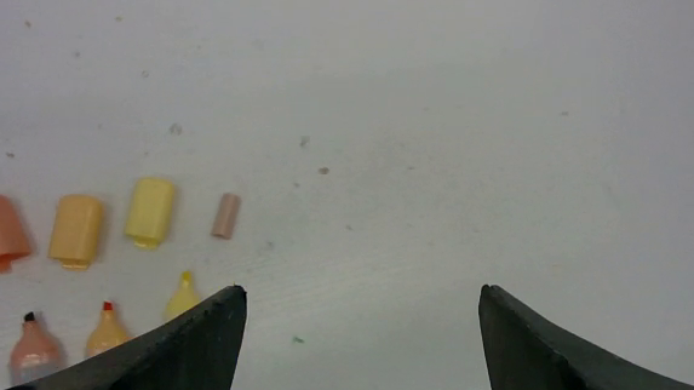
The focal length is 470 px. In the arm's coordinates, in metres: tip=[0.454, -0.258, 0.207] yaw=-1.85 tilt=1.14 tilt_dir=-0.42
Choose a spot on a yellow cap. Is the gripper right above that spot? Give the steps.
Yellow cap: pixel (147, 225)
Where the gripper would land: (294, 326)
Gap right in the picture ≈ -0.097 m
Gap up in the picture ≈ 0.058 m
Picture right, in the arm's axes = (cos(yaw), sin(yaw)) = (cos(-1.85), sin(-1.85)) = (-0.276, -0.961)
Picture up, in the arm's axes = (-sin(yaw), cos(yaw)) = (0.961, -0.276)
Move = gap right · picture right + gap up · picture up = -0.097 · (-0.276, -0.961) + 0.058 · (0.961, -0.276) = (0.083, 0.077) m
New position = tip + move = (0.454, -0.258) + (0.083, 0.077) = (0.537, -0.181) m
Distance to move = √(0.083² + 0.077²) = 0.113 m
Lined up (within 0.02 m)? 0.113 ≥ 0.02, so no
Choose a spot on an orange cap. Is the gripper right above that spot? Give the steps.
Orange cap: pixel (15, 246)
Where the gripper would land: (294, 326)
Gap right in the picture ≈ -0.164 m
Gap up in the picture ≈ 0.040 m
Picture right, in the arm's axes = (cos(yaw), sin(yaw)) = (cos(-1.85), sin(-1.85)) = (-0.276, -0.961)
Picture up, in the arm's axes = (-sin(yaw), cos(yaw)) = (0.961, -0.276)
Move = gap right · picture right + gap up · picture up = -0.164 · (-0.276, -0.961) + 0.040 · (0.961, -0.276) = (0.084, 0.147) m
New position = tip + move = (0.454, -0.258) + (0.084, 0.147) = (0.538, -0.111) m
Distance to move = √(0.084² + 0.147²) = 0.169 m
Lined up (within 0.02 m)? 0.169 ≥ 0.02, so no
